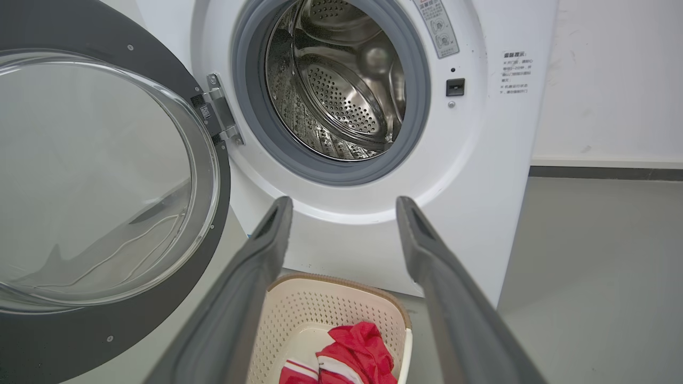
depth difference (the spot at pixel x=363, y=360 farther than the spot at pixel x=93, y=129) - 0.09 m
depth difference (the spot at pixel x=304, y=102 farther than the spot at pixel x=208, y=95) - 0.34 m
depth difference (the spot at pixel x=316, y=84 farther than the spot at pixel x=581, y=297) - 0.25 m
camera-to-spot at pixel x=373, y=53 distance - 0.72 m
